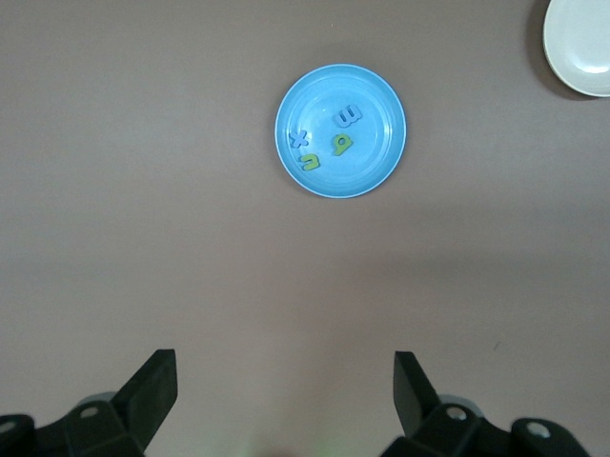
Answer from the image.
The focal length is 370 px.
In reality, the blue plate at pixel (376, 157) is 0.201 m wide.
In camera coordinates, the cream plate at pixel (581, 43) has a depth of 0.549 m.
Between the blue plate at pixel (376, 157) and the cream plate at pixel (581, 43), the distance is 0.347 m.
